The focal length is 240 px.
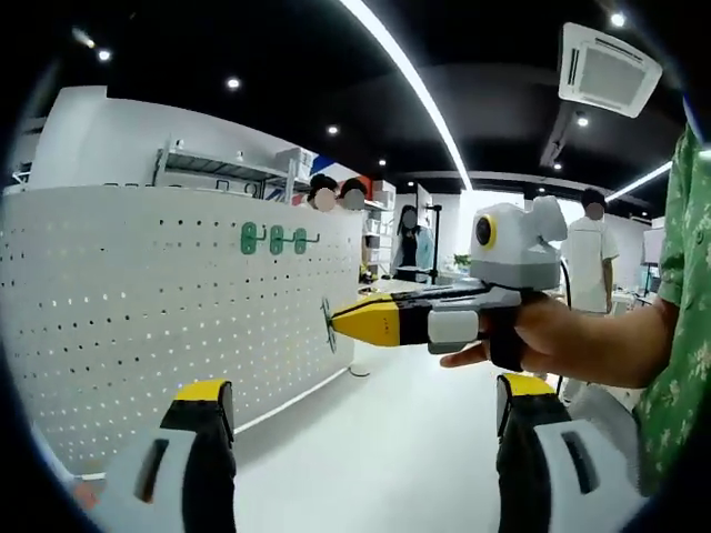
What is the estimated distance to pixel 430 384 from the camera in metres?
0.503

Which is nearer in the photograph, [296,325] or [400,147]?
[296,325]

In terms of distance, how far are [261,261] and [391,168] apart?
5.344m

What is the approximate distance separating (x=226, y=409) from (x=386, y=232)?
486.3 centimetres

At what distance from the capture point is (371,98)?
239.0 centimetres

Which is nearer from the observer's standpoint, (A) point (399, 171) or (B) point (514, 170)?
(B) point (514, 170)

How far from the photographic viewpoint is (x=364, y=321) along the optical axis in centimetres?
15.3

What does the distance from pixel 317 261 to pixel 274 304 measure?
0.387 ft

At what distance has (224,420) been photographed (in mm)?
69

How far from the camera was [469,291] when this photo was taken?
0.563ft

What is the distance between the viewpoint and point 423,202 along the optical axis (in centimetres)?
209.9

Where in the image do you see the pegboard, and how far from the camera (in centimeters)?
(167,300), 20.4 centimeters

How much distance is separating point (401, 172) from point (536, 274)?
18.574 feet

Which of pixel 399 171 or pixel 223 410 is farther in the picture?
pixel 399 171

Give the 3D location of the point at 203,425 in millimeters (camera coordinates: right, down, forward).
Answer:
(-55, 54, 55)

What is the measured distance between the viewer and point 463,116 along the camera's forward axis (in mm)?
2510

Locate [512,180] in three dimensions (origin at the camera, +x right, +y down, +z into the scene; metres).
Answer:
(3.595, -2.187, 4.436)

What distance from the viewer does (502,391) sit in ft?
0.278

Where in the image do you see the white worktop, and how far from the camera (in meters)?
(389,444), 0.312 meters
